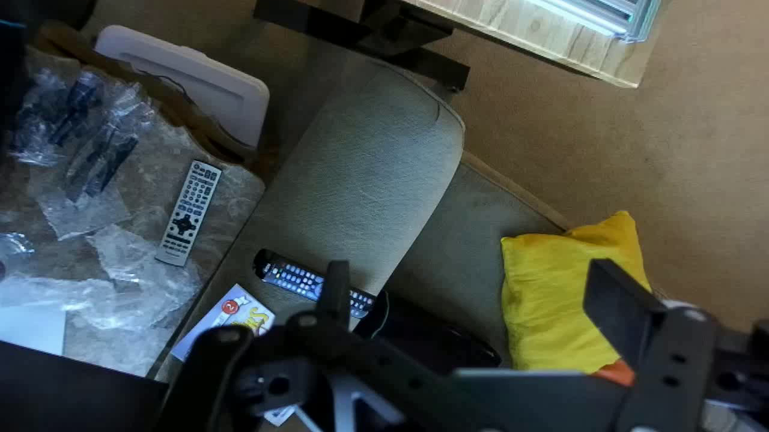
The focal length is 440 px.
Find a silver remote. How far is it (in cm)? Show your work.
Location: (189, 213)
Endpoints: (167, 264), (207, 164)
Size in the image = √((207 - 167)² + (264 - 164)²) = 108 px
Real size ≈ 19.4 cm
Depth = focal length · real size / size in the image = 440 · 19.4 / 108 = 79.0 cm
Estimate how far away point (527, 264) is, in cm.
106.0
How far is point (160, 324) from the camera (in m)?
0.846
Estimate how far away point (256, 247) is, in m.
0.731
